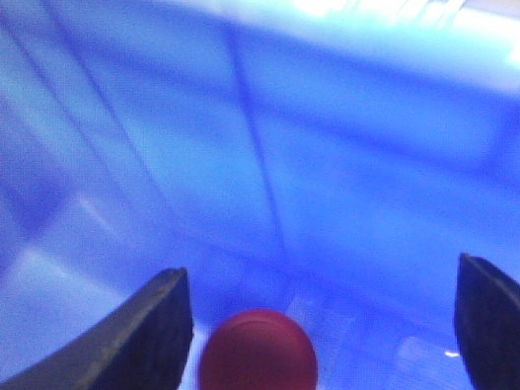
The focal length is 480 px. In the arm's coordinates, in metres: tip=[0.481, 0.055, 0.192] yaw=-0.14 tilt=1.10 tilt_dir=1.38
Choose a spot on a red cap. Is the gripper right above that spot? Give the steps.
Red cap: at (258, 360)
Going straight down, the gripper lands at: (312, 379)
Error right in the picture: about -0.018 m
Error up in the picture: about 0.006 m
Picture right, in the arm's axes = (cos(yaw), sin(yaw)) = (cos(-0.14), sin(-0.14)) = (0.990, -0.140)
Picture up, in the arm's axes = (-sin(yaw), cos(yaw)) = (0.140, 0.990)
Move = error right * picture right + error up * picture up = -0.018 * (0.990, -0.140) + 0.006 * (0.140, 0.990) = (-0.017, 0.008) m
New position = tip + move = (0.481, 0.055) + (-0.017, 0.008) = (0.464, 0.063) m
Length of the move = sqrt((-0.017)^2 + 0.008^2) = 0.019 m
Lined up (within 0.02 m)? 0.019 < 0.02, so yes
